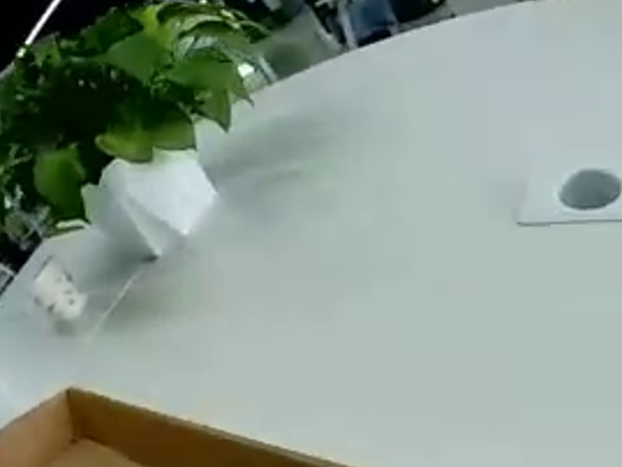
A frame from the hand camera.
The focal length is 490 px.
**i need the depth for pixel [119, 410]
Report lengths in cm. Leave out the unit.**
24.9

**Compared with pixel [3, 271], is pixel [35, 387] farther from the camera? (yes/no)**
no

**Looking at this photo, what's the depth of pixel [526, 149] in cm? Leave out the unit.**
33.5

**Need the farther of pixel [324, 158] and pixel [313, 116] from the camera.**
pixel [313, 116]

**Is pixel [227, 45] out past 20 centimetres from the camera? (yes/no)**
yes

